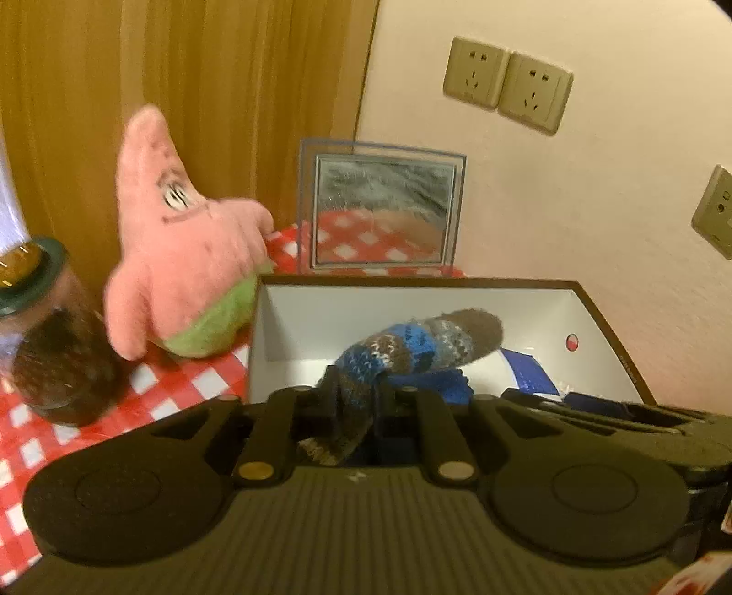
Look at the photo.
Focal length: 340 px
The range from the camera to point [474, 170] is 441 mm.
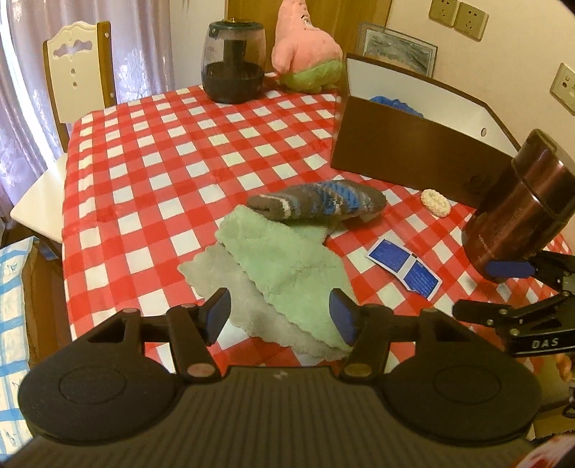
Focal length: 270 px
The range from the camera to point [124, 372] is 52 mm.
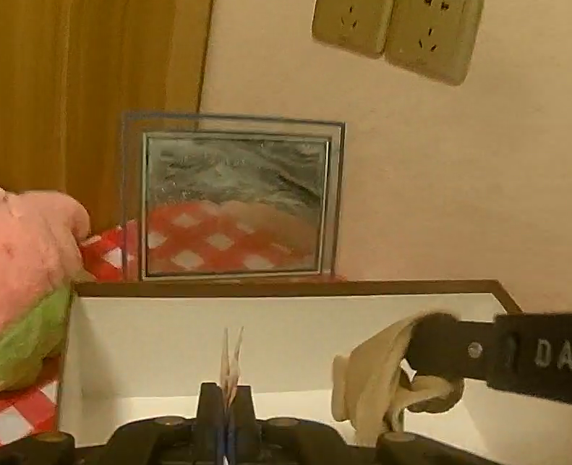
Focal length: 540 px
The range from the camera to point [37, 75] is 443 mm.
